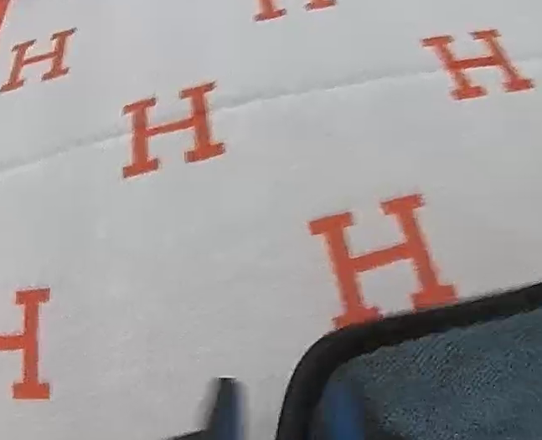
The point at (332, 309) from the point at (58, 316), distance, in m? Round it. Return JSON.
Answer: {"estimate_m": 0.10}
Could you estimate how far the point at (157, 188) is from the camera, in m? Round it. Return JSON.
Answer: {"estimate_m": 0.21}
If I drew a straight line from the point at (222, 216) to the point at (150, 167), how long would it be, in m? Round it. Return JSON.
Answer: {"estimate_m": 0.04}
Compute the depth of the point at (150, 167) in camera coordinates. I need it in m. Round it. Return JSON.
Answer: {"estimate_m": 0.21}
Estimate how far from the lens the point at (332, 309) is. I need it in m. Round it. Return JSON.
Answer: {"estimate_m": 0.17}
